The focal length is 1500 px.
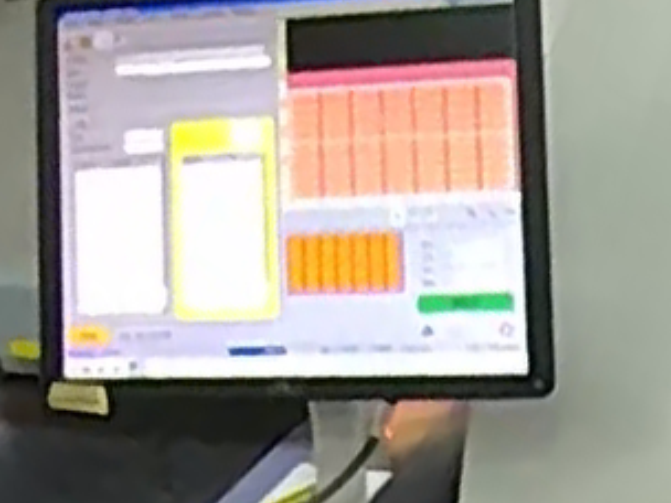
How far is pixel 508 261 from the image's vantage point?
1.058m

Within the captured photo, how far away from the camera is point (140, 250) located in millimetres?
1139

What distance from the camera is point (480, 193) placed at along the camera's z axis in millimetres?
1066

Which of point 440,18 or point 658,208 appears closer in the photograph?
point 440,18

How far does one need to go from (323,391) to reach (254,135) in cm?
20.3

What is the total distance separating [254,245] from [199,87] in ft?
0.413

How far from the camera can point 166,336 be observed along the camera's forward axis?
112.5cm

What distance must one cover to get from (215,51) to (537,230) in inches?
10.80

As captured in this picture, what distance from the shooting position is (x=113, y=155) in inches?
44.50

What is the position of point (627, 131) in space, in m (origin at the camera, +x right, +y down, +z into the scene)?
(0.231, -0.095, 1.189)

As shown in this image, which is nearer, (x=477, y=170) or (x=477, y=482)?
(x=477, y=170)

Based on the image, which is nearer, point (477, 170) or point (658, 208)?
point (477, 170)

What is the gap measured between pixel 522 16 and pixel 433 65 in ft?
0.245

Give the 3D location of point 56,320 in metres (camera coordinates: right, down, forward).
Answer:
(-0.216, 0.054, 1.154)

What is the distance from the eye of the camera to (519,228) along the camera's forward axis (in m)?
1.056

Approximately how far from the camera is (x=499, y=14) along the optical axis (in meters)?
1.066

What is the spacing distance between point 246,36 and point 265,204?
0.126m

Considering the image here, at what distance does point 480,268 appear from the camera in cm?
106.2

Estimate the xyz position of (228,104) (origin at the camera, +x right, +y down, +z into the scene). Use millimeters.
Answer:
(-80, -110, 1113)

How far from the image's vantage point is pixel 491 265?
3.474 feet

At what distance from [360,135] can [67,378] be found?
0.936 feet
